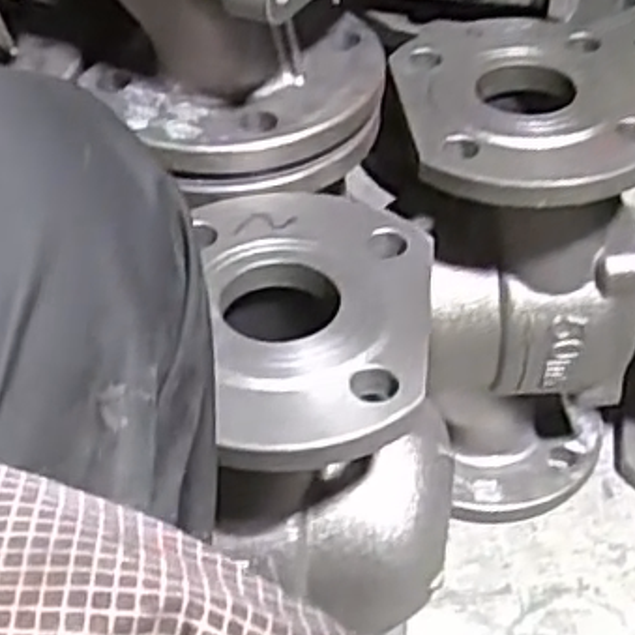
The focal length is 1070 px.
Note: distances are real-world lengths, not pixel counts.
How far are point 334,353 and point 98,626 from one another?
279mm

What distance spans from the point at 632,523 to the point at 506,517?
8.2 cm

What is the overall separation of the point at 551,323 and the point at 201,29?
0.248 m

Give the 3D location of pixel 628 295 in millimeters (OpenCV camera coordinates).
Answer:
(167, -12, 590)

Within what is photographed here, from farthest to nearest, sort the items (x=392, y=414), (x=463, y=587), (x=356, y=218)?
(x=463, y=587) → (x=356, y=218) → (x=392, y=414)

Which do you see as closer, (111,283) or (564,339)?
(111,283)

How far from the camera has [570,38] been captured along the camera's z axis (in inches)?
23.63

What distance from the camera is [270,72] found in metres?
0.528

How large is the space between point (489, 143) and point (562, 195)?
0.149 feet

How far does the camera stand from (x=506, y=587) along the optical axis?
663 mm

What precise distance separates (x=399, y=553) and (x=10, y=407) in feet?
0.943

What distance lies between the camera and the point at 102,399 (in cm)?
24.1

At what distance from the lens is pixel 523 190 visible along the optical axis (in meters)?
0.513

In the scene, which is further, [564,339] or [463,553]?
[463,553]

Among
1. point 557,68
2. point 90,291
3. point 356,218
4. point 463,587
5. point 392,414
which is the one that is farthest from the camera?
point 463,587

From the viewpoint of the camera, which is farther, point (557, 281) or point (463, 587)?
point (463, 587)

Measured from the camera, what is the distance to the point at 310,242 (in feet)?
1.565

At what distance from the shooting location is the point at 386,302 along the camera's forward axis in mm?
455

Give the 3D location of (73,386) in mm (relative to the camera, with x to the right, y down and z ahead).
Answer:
(-54, 15, 237)

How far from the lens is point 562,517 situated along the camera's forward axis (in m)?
0.698

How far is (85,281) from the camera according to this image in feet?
0.764

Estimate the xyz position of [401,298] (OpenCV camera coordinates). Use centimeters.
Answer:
(3.5, -0.8, 45.6)

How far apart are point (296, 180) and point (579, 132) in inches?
5.43
